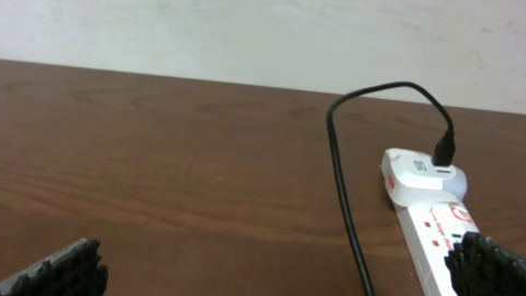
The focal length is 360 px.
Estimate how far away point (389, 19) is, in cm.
54.9
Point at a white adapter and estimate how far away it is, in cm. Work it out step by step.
Pixel: (426, 187)
Endpoints: (409, 245), (473, 221)
Size in the image = sqrt((473 - 409)^2 + (245 - 221)^2) = 68 px
Actual size: about 6.5 cm
Depth = focal length * actual size / size in the image = 360 * 6.5 / 68 = 34.4 cm
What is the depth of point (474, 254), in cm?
8.6
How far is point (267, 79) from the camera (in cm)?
61.5
